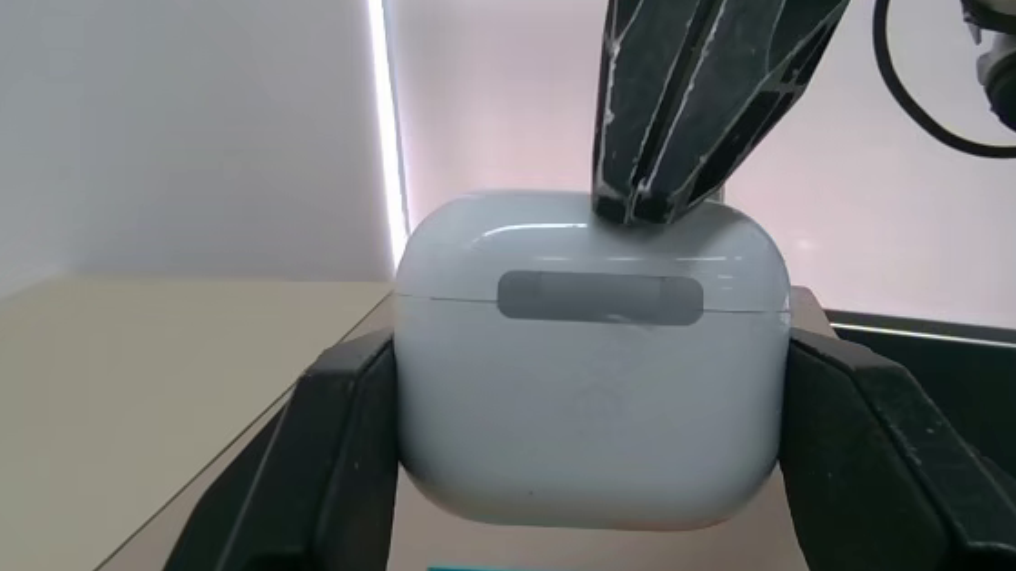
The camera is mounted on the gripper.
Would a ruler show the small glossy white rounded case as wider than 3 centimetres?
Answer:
yes
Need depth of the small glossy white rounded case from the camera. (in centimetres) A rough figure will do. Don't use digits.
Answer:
nine centimetres
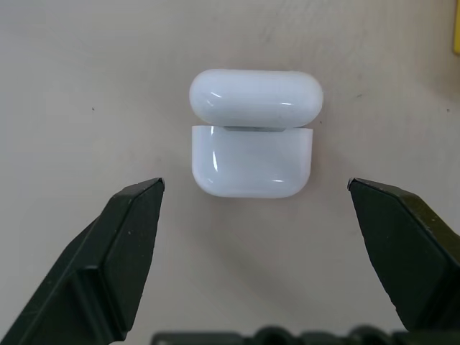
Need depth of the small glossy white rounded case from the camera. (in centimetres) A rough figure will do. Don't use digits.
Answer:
eleven centimetres
